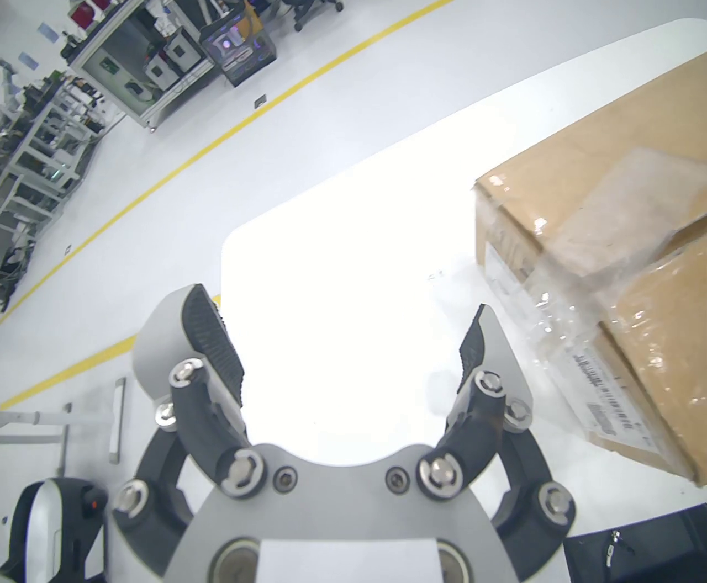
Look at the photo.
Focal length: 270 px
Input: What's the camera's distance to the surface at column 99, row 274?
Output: Estimated at 2.10 m.
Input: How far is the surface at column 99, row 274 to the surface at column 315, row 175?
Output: They're about 2.05 m apart.
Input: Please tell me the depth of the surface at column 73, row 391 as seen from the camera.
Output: Close to 1.71 m.
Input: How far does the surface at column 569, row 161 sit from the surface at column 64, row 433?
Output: Straight line: 2.68 m.
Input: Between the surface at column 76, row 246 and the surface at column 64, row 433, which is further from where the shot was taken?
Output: The more distant is the surface at column 76, row 246.
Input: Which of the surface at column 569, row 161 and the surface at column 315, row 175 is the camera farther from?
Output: The surface at column 315, row 175 is deeper.
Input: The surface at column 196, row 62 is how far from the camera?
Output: I'd estimate 2.31 m.
